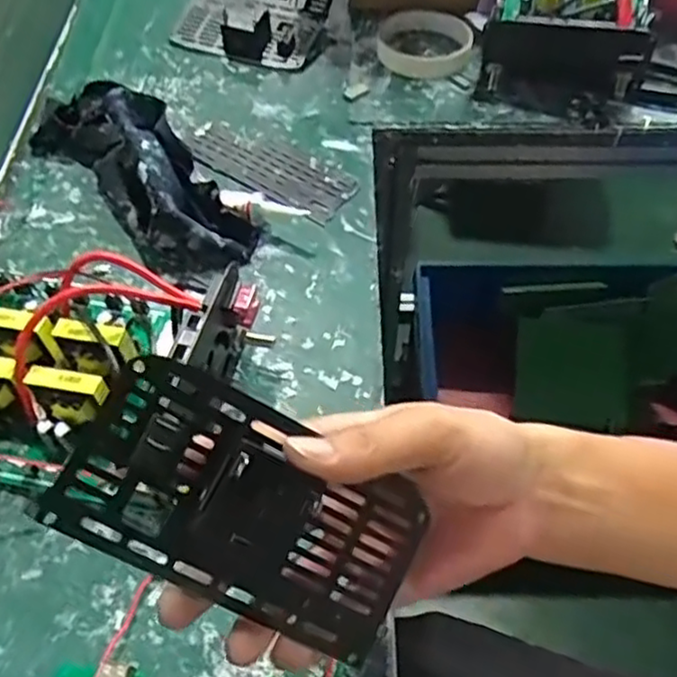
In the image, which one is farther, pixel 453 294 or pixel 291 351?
pixel 453 294

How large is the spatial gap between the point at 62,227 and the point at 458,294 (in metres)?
0.71

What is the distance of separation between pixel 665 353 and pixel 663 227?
0.51 meters

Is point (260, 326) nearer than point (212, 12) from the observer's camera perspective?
Yes

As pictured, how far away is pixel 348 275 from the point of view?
0.47 metres

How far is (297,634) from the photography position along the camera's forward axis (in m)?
0.26

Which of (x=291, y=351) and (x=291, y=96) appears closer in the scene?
(x=291, y=351)

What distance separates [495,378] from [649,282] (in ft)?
0.95

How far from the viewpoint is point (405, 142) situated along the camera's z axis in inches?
22.60

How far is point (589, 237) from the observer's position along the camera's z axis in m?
1.52

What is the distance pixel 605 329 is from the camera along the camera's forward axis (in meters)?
1.07

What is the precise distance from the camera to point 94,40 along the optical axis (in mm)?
629

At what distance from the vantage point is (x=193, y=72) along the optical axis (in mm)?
603

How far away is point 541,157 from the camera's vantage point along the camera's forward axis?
595 millimetres

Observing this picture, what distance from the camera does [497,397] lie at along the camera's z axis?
3.583 feet

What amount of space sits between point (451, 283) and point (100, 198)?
68.3cm

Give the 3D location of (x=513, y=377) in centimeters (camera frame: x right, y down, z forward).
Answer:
(27.9, 6.2, 108.8)

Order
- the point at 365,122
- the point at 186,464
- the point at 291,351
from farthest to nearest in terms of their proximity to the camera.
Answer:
1. the point at 365,122
2. the point at 291,351
3. the point at 186,464

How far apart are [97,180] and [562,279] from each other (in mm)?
814

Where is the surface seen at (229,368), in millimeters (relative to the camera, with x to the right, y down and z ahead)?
(-66, 18, 408)

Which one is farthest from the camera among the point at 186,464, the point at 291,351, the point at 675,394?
the point at 675,394

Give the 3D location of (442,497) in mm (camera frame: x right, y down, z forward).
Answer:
(42, 64, 275)

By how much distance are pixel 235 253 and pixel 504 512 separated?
263mm
